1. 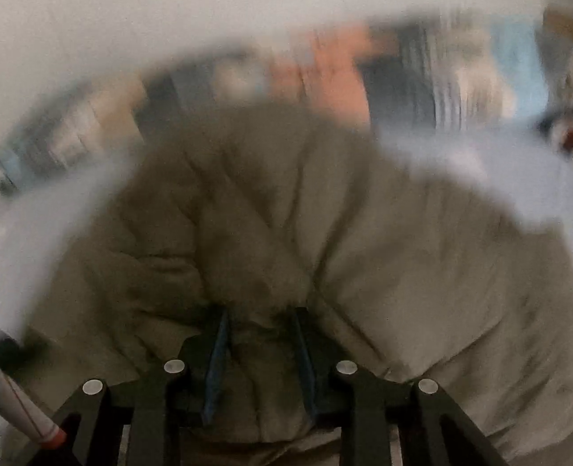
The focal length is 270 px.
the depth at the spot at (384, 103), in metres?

0.38m.

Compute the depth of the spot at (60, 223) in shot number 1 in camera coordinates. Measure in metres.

0.37m.

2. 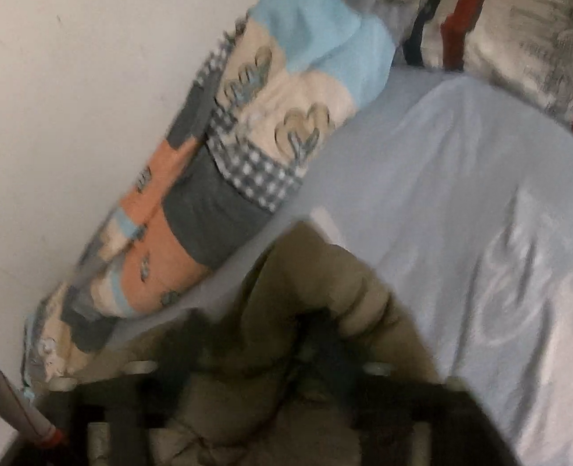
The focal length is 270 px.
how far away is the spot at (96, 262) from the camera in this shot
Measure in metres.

0.45m.

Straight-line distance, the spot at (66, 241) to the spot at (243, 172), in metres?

0.92m.

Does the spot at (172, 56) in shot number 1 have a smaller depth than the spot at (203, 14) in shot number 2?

No.

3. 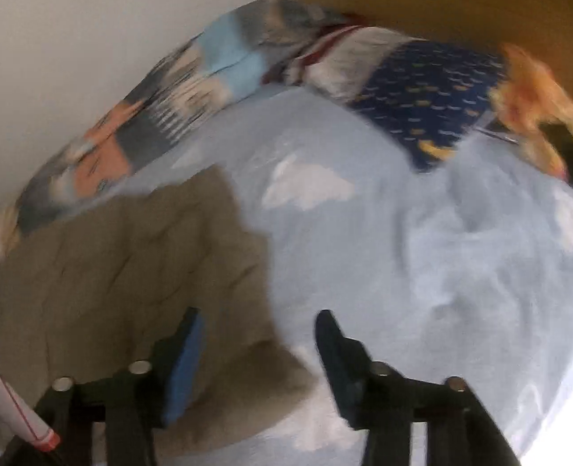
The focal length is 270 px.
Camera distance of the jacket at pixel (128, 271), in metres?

0.23m.

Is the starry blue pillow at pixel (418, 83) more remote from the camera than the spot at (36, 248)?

Yes.

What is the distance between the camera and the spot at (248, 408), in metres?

0.15m.

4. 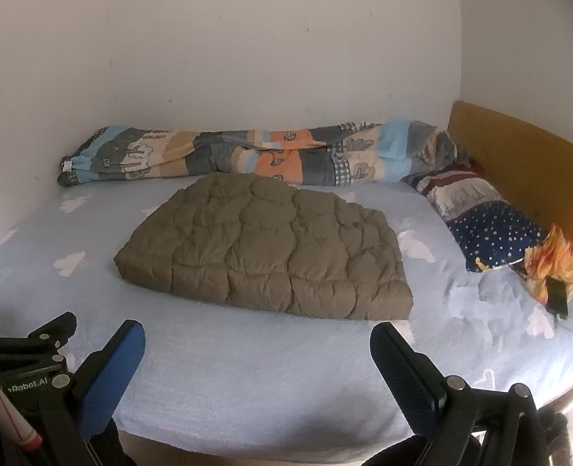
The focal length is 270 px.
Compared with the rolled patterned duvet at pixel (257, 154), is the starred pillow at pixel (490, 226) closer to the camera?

Yes.

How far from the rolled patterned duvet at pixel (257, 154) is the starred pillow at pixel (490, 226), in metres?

0.83m.

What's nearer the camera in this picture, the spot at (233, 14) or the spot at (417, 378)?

The spot at (417, 378).

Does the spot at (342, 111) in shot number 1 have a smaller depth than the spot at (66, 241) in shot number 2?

Yes.

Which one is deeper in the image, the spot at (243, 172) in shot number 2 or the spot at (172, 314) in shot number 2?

The spot at (172, 314) in shot number 2.

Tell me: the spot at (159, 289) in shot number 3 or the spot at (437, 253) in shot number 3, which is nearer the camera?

The spot at (159, 289) in shot number 3.

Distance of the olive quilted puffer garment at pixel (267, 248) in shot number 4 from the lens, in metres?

0.44m.

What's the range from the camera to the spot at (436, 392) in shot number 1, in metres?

0.06m.

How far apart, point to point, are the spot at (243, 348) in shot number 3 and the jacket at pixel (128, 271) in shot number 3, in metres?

0.15m.

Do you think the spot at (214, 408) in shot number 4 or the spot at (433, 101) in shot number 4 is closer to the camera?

The spot at (214, 408) in shot number 4.

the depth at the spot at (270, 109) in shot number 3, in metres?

0.60m.

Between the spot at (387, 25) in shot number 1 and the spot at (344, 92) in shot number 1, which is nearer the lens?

The spot at (344, 92) in shot number 1.

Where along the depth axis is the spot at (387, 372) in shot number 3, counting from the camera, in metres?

0.07m.

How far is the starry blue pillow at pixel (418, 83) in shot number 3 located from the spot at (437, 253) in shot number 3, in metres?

0.32m.

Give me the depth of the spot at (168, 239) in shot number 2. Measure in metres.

0.38m.

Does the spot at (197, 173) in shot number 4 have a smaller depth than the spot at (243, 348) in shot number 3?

No.

